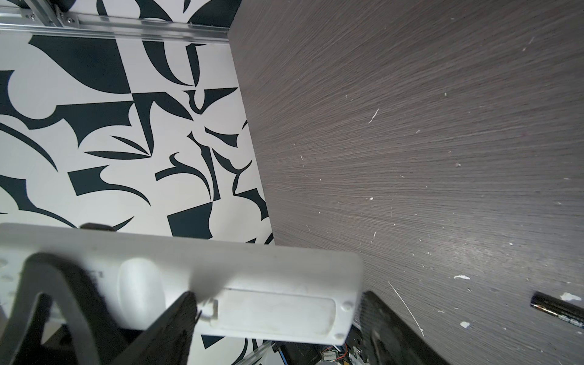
Seen from the camera, the spot at pixel (38, 24) lies at a depth of 41.5 cm.
The spot at pixel (181, 185) lies at roughly 59.9 cm from the camera.
Relative to the camera, the spot at pixel (267, 52) sits at a depth of 46.5 cm.
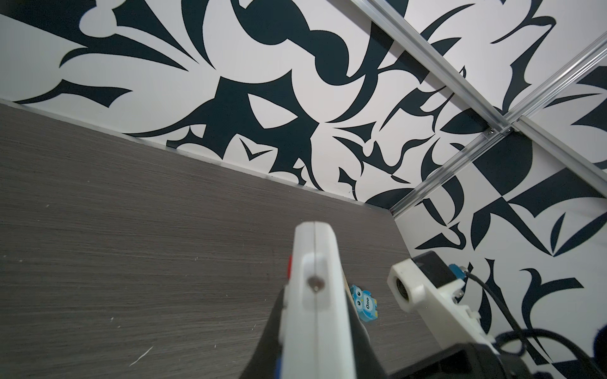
Seen from the camera, the spot at pixel (207, 260) lies at a depth of 36.1 cm.
The spot at pixel (515, 119) lies at roughly 58.3 cm from the camera.
Relative to the camera, the spot at pixel (416, 157) sits at a depth of 67.5 cm.
